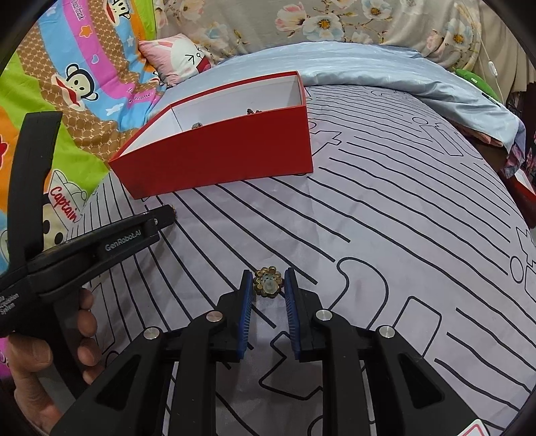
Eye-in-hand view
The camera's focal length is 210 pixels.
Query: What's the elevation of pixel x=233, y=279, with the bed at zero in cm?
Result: 0.0
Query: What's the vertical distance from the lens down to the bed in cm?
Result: 12.0
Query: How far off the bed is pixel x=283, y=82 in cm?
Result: 4.8
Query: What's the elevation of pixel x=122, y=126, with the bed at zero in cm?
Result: 5.1
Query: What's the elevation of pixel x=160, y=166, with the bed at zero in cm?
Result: 3.9
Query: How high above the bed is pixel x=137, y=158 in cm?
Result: 5.8
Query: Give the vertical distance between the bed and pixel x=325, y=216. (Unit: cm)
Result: 0.0
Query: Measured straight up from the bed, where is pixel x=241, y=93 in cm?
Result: 4.4
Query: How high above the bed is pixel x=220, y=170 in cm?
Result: 1.6
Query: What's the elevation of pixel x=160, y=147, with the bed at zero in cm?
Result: 6.0
